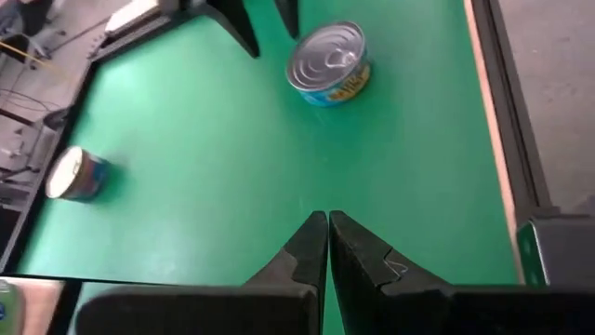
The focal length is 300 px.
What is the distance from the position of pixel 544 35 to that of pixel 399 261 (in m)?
1.351

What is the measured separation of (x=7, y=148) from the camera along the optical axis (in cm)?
291.6

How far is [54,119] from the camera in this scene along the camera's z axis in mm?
629

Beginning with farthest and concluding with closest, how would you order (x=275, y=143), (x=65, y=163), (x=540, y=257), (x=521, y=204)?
(x=65, y=163)
(x=275, y=143)
(x=521, y=204)
(x=540, y=257)

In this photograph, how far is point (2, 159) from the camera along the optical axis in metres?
2.782

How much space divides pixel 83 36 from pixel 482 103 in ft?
14.635

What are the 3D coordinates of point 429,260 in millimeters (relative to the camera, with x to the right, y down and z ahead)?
(92, 64, 213)

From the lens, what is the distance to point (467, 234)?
0.682ft

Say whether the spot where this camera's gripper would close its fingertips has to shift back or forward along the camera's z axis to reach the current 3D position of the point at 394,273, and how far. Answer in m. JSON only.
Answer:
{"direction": "back", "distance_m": 0.047}

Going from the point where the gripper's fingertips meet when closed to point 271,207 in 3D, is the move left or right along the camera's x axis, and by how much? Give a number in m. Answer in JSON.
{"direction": "left", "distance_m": 0.039}

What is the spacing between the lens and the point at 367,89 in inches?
11.61

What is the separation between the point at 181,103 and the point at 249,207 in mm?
229

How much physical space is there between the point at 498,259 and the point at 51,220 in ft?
2.097

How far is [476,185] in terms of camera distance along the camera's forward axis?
0.217m

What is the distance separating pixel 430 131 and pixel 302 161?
4.73 inches

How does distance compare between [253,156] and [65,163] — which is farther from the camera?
[65,163]

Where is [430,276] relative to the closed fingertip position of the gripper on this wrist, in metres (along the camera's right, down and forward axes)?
(0.017, 0.003, -0.048)

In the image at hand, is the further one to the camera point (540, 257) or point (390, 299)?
point (540, 257)

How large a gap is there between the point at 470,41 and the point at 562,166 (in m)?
0.877

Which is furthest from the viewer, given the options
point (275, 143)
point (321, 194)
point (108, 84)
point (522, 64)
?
point (522, 64)

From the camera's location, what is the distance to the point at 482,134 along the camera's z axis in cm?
22.8

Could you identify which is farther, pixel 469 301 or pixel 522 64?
pixel 522 64

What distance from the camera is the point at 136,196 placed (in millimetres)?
417

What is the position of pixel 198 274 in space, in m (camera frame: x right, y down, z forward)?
(-0.105, 0.108, 0.310)

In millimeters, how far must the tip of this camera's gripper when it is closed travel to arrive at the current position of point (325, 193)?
165

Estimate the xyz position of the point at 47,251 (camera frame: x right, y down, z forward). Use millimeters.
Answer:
(-404, 130, 477)

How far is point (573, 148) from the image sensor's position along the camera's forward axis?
87.6cm
